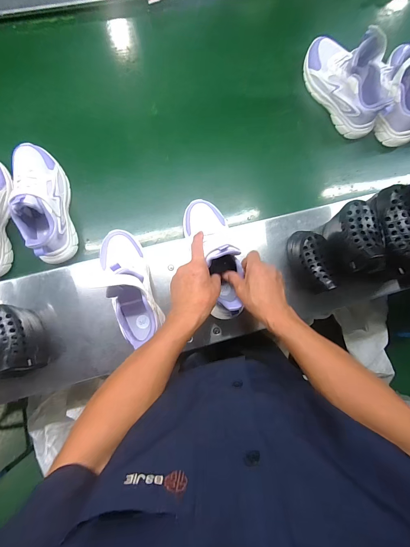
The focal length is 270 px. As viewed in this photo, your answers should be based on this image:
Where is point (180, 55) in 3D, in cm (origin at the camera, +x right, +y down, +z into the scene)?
(-6.0, -52.2, 65.1)

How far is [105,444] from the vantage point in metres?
0.28

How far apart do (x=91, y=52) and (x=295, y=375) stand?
0.80m

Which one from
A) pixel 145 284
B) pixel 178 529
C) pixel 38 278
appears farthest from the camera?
pixel 38 278

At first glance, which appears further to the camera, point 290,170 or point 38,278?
point 290,170

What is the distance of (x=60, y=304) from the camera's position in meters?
0.56

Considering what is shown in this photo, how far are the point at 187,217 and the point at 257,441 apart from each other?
0.41 metres

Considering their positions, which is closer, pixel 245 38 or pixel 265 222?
pixel 265 222

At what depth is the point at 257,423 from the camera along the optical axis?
277 millimetres

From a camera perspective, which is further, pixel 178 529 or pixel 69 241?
pixel 69 241

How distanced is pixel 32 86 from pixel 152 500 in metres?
0.78

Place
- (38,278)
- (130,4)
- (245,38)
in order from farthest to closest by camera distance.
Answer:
(245,38), (130,4), (38,278)

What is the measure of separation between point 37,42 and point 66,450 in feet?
2.61

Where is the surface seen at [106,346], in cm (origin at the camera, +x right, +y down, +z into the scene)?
(-20.2, 15.1, 55.9)

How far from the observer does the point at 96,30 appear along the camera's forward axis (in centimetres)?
61.9

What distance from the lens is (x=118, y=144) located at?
62.0 centimetres

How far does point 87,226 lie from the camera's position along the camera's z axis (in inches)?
23.76

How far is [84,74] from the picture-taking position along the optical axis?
0.61 m

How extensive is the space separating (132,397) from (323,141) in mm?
695

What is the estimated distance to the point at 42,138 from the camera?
592 millimetres

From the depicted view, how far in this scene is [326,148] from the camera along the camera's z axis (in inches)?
26.37

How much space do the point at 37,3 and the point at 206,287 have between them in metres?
0.75

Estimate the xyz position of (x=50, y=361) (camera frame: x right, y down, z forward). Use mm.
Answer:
(-312, 178, 547)
